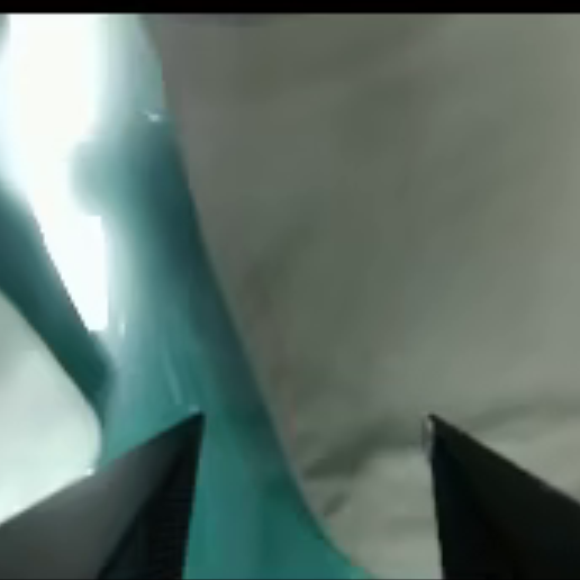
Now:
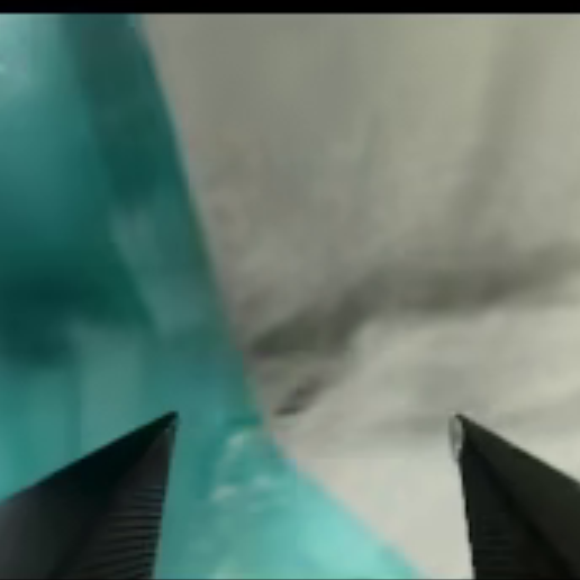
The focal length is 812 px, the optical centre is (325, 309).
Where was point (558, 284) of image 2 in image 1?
[498, 434]
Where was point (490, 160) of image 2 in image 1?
[434, 361]
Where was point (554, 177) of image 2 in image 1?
[479, 367]
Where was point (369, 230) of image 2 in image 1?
[363, 408]
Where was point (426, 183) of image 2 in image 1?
[396, 378]
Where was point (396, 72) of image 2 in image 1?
[366, 318]
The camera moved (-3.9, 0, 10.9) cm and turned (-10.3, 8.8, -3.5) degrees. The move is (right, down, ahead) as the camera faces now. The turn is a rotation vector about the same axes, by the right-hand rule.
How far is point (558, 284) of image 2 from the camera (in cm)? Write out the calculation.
In image 1: (498, 434)
Lens distortion: small
Without the rotation = (498, 434) rotated by (10.3, -8.8, 3.5) degrees = (366, 292)
Disparity in x = 366 − 558 = -192 px
Pixels from centre = 366 − 325 = 41 px
Depth = (focal length × move right − pixels from centre × move ahead) / disparity = (812 × (-3.9) − 41 × 10.9) / (-192) = (-3166.8 − 446.9) / (-192) = -3613.7 / (-192) = 18.8 cm
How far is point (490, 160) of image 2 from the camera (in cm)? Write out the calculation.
In image 1: (434, 361)
Lens distortion: small
Without the rotation = (434, 361) rotated by (10.3, -8.8, 3.5) degrees = (310, 217)
Disparity in x = 310 − 490 = -180 px
Pixels from centre = 310 − 325 = -15 px
Depth = (focal length × move right − pixels from centre × move ahead) / disparity = (812 × (-3.9) − (-15) × 10.9) / (-180) = (-3166.8 − (-163.5)) / (-180) = -3003.3 / (-180) = 16.7 cm
